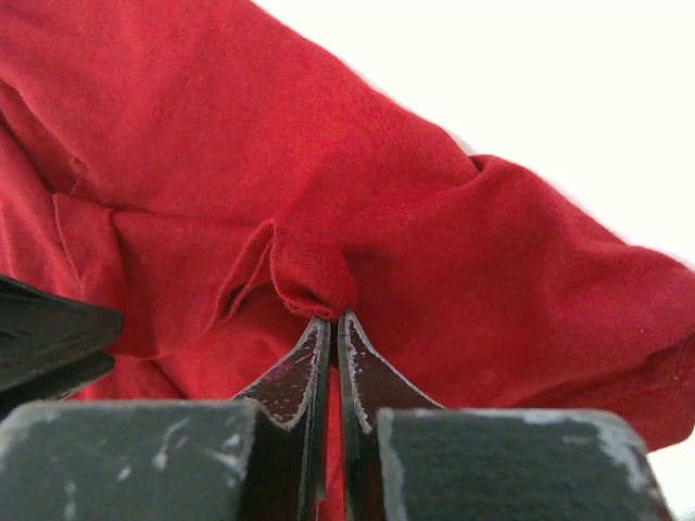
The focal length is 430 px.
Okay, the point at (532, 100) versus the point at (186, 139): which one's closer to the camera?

The point at (532, 100).

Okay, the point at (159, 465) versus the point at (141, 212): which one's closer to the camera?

The point at (159, 465).

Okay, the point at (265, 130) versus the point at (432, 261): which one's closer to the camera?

The point at (432, 261).

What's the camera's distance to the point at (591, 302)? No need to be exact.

Roughly 13 centimetres.

